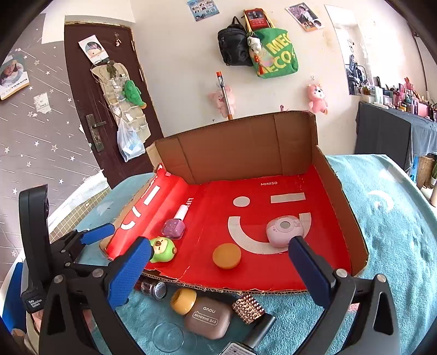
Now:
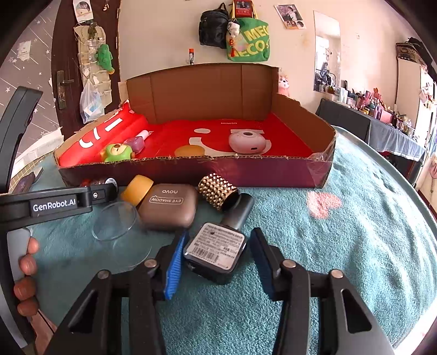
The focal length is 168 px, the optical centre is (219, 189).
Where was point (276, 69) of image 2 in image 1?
[313, 116]
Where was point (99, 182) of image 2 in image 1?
[150, 286]
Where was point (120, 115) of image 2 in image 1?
[156, 182]
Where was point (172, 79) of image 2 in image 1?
[202, 139]
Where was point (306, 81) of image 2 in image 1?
[341, 87]
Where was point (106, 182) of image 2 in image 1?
[156, 287]
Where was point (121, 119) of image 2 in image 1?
[158, 187]
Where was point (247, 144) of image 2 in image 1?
[284, 241]
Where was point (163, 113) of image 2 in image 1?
[200, 175]
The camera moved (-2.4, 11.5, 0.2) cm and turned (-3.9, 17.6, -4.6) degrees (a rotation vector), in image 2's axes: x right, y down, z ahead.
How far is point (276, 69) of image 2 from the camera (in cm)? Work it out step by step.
Same point in image 1: (313, 116)
Lens distortion: too large to triangulate
Depth ~ 26.4 cm
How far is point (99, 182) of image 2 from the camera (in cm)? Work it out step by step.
Same point in image 1: (150, 286)
Lens distortion: too large to triangulate
Depth ~ 15.2 cm
